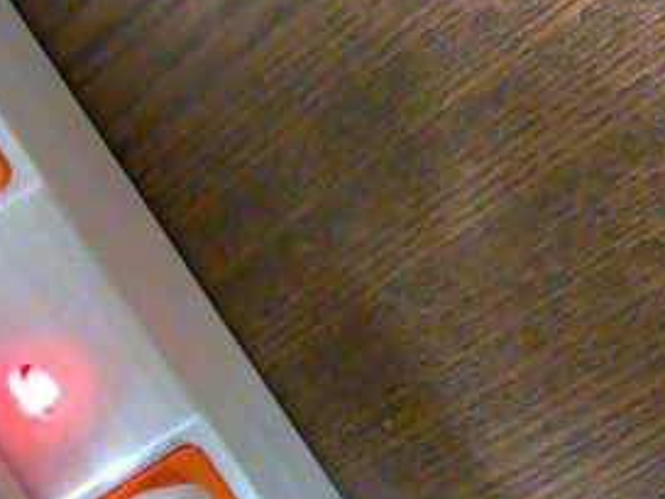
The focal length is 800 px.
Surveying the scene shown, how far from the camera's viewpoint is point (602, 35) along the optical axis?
0.099 m

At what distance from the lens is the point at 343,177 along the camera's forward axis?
11.4cm

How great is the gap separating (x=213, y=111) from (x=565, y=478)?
0.237 feet

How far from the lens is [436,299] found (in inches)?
4.38

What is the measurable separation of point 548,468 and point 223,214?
60 mm

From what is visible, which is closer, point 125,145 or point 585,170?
point 585,170

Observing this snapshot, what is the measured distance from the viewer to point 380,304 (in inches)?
4.49

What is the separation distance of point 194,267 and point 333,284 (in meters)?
0.021

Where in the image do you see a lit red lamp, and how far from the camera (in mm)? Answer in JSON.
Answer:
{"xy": [30, 387], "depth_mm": 105}

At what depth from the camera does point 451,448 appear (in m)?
0.113

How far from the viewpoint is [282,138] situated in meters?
0.116

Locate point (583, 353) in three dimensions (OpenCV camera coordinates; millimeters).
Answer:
(34, 14, 105)

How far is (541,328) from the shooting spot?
0.349ft

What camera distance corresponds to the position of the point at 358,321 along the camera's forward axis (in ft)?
0.379

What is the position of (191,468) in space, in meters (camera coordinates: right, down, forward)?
(-0.017, 0.028, 0.104)
